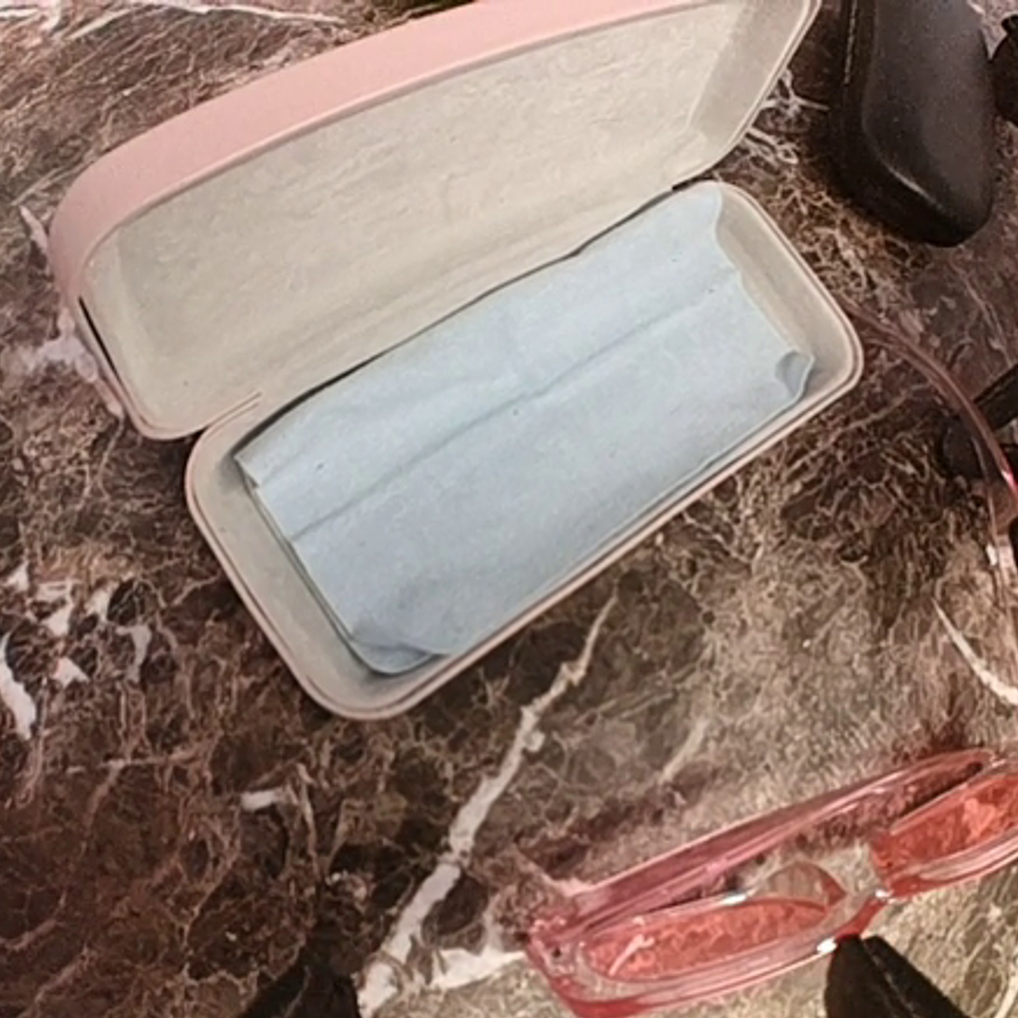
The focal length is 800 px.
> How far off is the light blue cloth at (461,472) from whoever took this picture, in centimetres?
The depth is 17.1 cm.
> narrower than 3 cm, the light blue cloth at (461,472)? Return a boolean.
false
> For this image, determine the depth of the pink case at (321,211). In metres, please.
It's roughly 0.132 m from the lens.
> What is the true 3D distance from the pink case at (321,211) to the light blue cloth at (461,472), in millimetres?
I get 63 mm.
